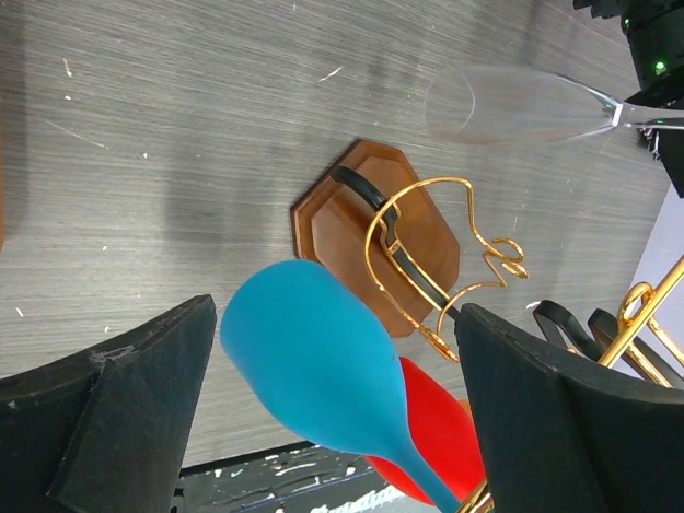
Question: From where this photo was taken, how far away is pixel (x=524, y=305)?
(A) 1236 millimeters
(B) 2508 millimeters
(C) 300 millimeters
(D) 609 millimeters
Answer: D

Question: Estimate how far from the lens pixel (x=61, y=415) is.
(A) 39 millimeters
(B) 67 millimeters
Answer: B

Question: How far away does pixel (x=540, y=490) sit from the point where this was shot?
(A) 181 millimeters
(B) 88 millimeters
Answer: B

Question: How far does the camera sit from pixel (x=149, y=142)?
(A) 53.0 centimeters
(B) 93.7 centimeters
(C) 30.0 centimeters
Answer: C

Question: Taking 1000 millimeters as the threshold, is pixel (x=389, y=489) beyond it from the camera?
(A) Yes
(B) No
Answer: B

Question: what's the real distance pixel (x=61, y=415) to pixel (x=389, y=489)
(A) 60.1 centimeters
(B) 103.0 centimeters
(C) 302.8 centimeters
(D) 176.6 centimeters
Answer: A

